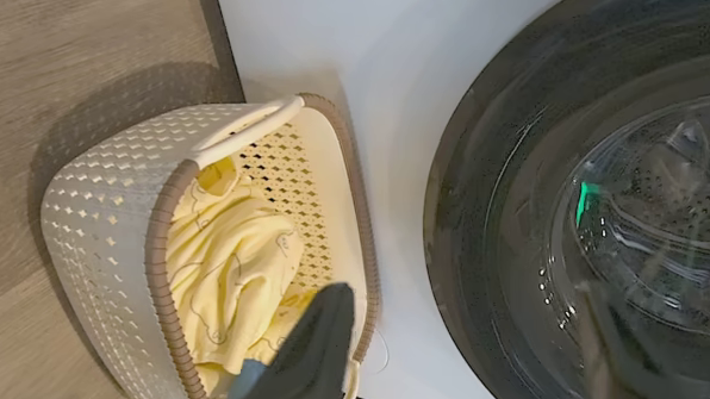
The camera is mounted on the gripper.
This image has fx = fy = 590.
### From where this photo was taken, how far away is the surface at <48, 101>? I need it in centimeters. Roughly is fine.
46

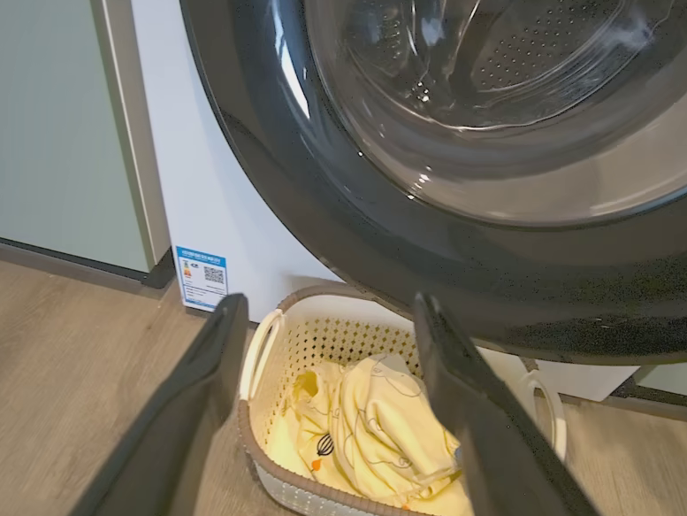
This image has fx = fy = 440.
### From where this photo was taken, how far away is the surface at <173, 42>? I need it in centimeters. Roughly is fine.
35

